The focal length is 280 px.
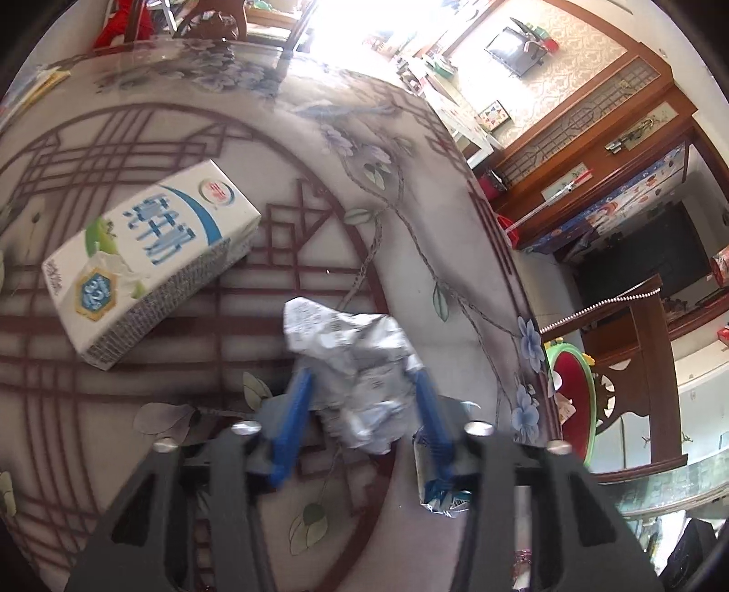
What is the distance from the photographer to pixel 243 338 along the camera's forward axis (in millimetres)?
139

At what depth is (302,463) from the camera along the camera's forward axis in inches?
5.07

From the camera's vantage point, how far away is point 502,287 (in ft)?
0.95

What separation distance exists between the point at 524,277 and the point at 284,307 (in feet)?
7.54

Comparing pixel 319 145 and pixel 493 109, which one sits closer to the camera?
pixel 319 145

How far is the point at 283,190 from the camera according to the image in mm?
188

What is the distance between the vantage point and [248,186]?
17.4cm

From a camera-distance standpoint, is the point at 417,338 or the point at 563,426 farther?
the point at 563,426

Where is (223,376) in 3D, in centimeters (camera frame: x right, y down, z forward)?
(-7.1, 3.5, 12.6)

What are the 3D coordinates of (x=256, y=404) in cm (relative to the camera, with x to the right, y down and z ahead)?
(-5.5, 5.0, 13.0)

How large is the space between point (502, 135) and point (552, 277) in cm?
151.7

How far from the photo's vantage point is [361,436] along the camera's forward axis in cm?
11.2

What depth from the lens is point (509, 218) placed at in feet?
6.75

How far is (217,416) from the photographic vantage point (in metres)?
0.12

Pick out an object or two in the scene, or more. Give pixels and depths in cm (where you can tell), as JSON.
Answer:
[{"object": "crumpled grey-white paper ball", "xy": [360, 360], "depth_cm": 11.6}, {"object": "patterned table", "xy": [456, 255], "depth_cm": 26.3}, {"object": "blue-white wrapper", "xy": [440, 494]}, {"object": "white milk carton", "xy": [146, 260], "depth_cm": 9.0}]

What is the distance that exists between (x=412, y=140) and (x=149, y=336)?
0.37 metres

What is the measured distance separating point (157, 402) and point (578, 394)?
0.64 metres

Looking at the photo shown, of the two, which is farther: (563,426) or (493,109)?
(493,109)
